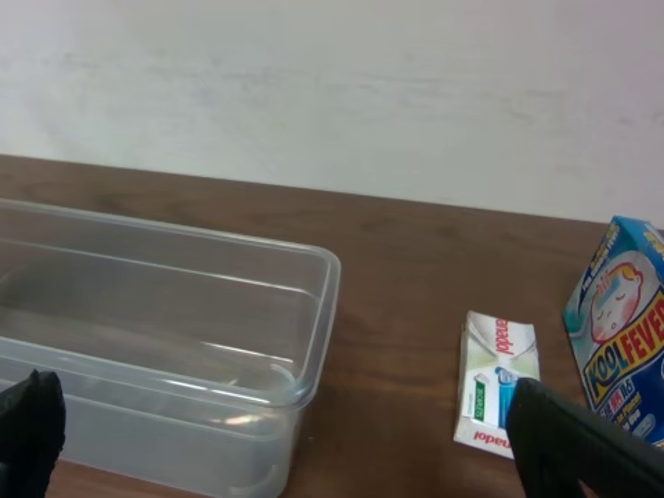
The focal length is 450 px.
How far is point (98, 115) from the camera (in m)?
0.632
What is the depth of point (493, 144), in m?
0.554
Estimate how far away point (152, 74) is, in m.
0.588
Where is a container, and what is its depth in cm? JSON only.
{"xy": [173, 316], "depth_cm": 34.8}
